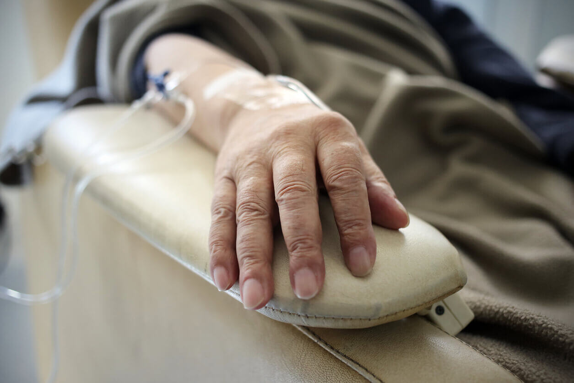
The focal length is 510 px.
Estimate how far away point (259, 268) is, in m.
0.329
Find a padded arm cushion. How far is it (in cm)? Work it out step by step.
Position in the image: (187, 220)
Endpoints: (46, 139), (431, 303)
Apparent span = √((431 − 46)² + (303 − 139)²) = 418 px
Actual span ≈ 31.9 cm
Distance = focal length × actual span ÷ apparent span = 510 × 31.9 ÷ 418 = 38.9 cm
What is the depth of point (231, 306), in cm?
40.3
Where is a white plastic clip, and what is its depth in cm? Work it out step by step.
Position in the image: (449, 314)
Endpoints: (417, 313), (473, 315)
Apparent span = √((473 − 417)² + (315 − 313)²) = 56 px
Actual span ≈ 4.1 cm
Distance = focal length × actual span ÷ apparent span = 510 × 4.1 ÷ 56 = 37.3 cm
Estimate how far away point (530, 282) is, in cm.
45.4
